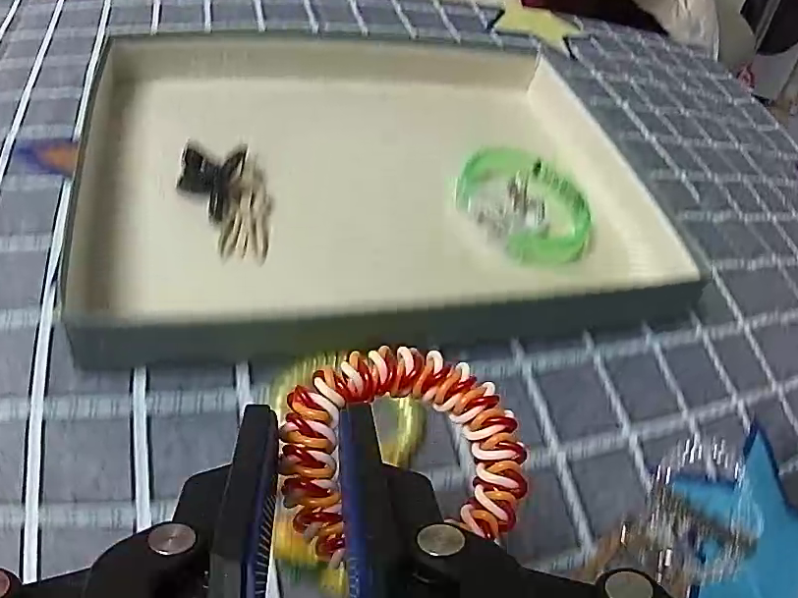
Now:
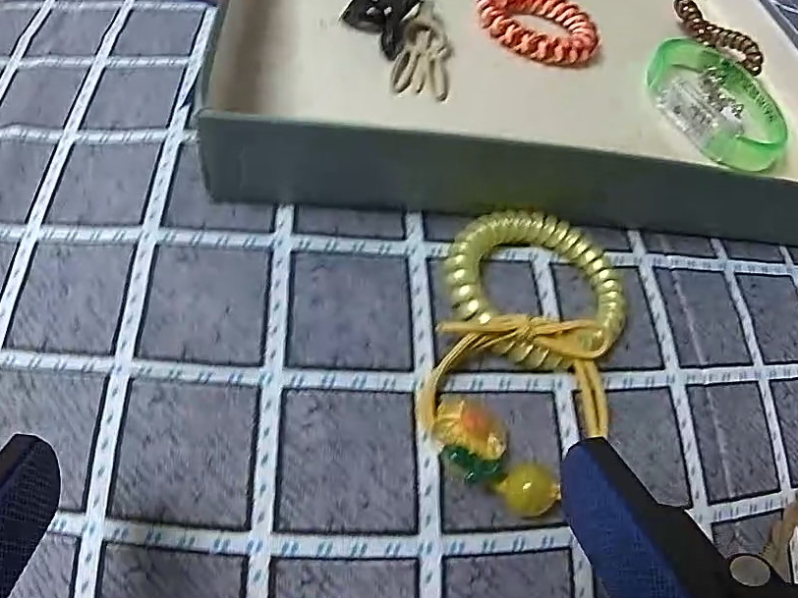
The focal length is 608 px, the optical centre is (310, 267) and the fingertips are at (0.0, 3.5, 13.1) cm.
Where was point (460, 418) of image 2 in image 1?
[284, 531]
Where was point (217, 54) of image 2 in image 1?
[72, 248]
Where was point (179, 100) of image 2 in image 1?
[47, 281]
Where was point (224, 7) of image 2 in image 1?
[76, 192]
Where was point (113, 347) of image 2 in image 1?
[23, 497]
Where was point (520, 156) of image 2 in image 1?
[324, 320]
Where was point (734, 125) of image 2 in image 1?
[537, 226]
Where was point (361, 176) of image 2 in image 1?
[195, 347]
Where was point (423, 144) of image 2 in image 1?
[241, 324]
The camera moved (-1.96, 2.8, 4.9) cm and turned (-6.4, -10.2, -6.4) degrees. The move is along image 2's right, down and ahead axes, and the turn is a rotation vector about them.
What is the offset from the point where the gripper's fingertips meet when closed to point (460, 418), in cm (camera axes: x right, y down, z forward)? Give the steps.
Same point in image 1: (284, 531)
Lens distortion: too large to triangulate
Estimated depth ≈ 14.1 cm
Right of the camera ≈ 3.6 cm
Down from the camera ≈ 3.7 cm
From the fingertips = (right, down, depth) - fingertips = (3.6, 3.7, 14.1) - (0.0, 3.5, 13.1) = (3.6, 0.2, 1.0) cm
Between the fingers? maybe
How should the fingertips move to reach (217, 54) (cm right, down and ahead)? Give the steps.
Same point in image 1: (72, 248)
Lens distortion: too large to triangulate
Estimated depth ≈ 18.1 cm
Right of the camera ≈ -2.9 cm
Down from the camera ≈ -6.7 cm
From the fingertips = (right, down, depth) - fingertips = (-2.9, -6.7, 18.1) - (0.0, 3.5, 13.1) = (-2.9, -10.2, 5.0) cm
Between the fingers? no
